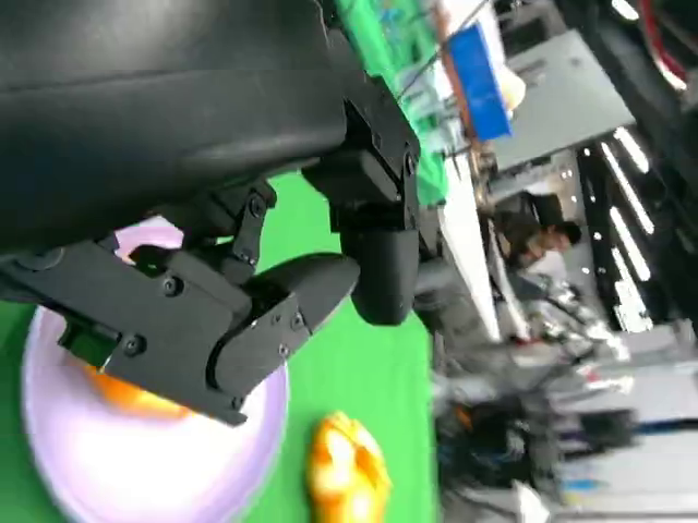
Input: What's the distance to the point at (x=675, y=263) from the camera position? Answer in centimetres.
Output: 496.5cm
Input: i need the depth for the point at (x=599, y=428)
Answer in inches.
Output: 108.8in
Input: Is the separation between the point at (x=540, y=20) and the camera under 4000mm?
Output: no
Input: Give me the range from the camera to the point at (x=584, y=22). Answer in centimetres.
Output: 519.3cm
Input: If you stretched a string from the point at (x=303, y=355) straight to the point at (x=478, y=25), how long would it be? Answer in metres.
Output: 0.785m
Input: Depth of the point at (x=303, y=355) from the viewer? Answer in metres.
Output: 0.436m
